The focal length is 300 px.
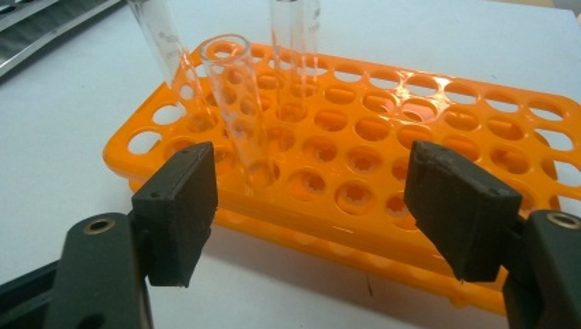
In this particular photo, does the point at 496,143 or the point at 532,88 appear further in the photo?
the point at 532,88

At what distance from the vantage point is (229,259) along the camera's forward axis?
16.6 cm

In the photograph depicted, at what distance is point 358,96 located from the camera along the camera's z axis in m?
0.172

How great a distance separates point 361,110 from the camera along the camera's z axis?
16.6cm

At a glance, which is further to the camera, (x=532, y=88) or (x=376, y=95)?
(x=532, y=88)

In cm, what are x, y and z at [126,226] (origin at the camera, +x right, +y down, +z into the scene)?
(-3.6, 1.4, 6.6)

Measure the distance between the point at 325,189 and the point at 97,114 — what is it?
21.0 centimetres

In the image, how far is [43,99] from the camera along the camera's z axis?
25.5 cm

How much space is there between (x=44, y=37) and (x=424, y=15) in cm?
39.1

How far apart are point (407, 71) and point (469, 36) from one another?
0.566ft

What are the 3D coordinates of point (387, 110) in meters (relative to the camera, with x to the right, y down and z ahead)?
(0.055, -0.031, 0.169)

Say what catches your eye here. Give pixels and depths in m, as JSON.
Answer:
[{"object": "orange rack", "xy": [384, 137], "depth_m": 0.160}, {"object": "test tubes", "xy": [236, 103], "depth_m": 0.100}]

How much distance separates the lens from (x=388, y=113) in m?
0.165

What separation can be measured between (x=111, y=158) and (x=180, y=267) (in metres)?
0.107

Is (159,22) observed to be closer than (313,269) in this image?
Yes

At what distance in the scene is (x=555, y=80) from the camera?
253 mm

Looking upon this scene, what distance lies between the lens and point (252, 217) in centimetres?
14.0

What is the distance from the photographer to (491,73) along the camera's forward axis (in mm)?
261
